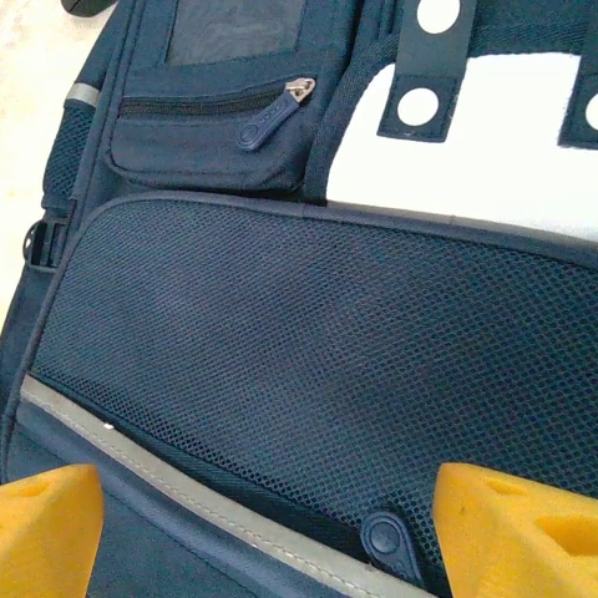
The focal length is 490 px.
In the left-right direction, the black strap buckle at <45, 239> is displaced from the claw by 126 millimeters left.
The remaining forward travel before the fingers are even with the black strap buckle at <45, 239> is 199 millimeters.
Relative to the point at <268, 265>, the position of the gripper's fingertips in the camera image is lower.
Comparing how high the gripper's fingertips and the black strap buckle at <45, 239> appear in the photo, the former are lower.
